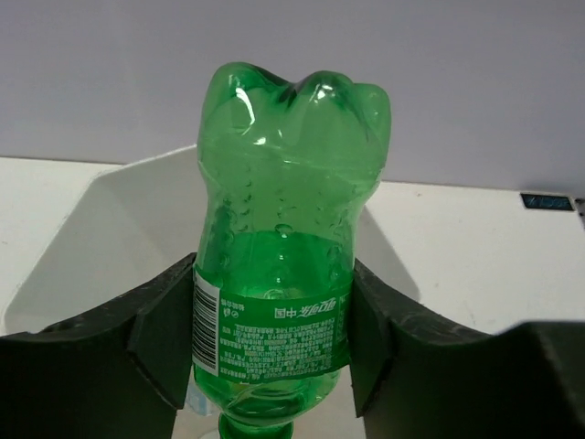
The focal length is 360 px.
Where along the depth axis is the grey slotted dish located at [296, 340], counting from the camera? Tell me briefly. I'd need a view that shows the grey slotted dish, and this one doesn't.
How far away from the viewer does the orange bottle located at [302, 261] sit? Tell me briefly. This image doesn't seem to have an orange bottle in it.
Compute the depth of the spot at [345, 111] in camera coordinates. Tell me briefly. 105 mm, roughly.
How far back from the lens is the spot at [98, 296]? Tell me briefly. I'd estimate 243 mm.
